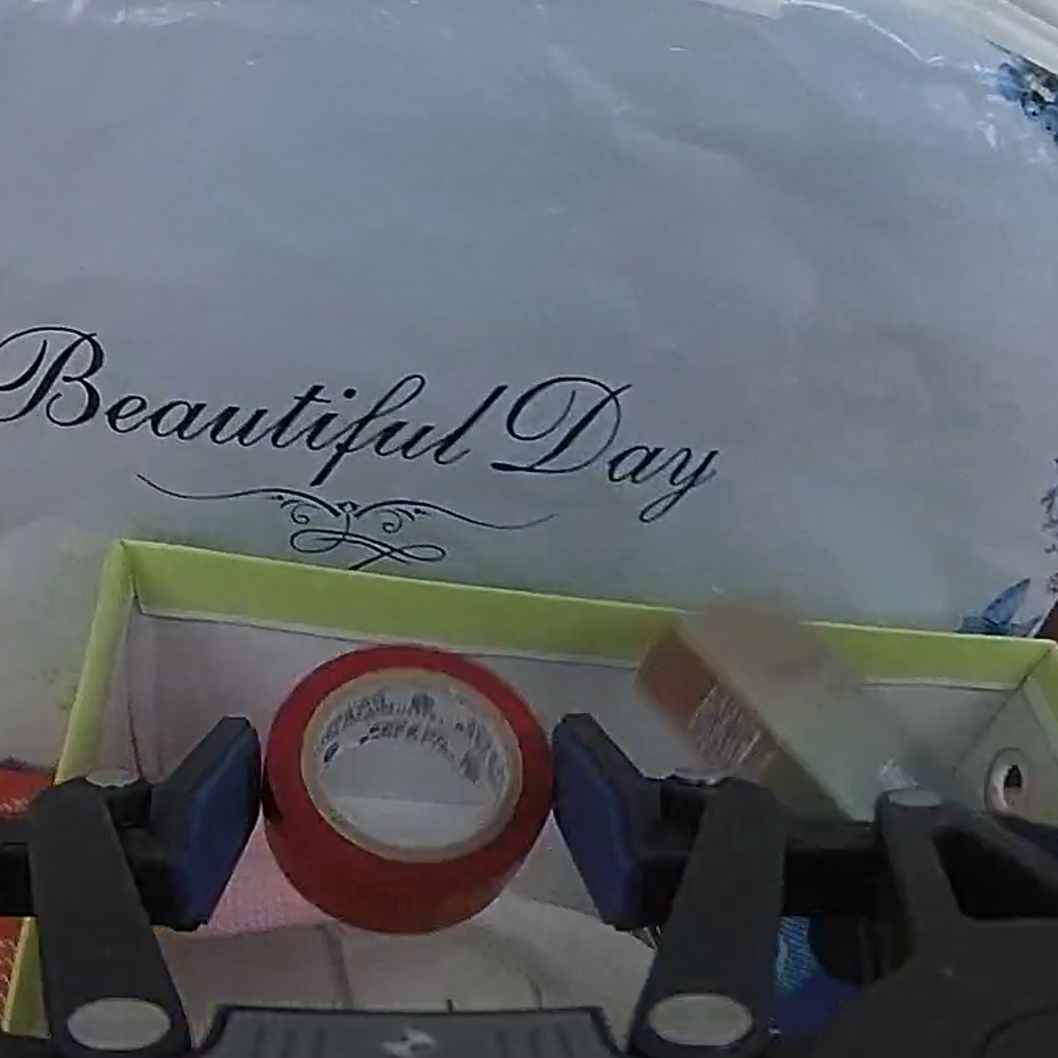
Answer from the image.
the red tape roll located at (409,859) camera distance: 12.9 centimeters
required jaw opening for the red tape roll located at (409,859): 4.1 centimeters
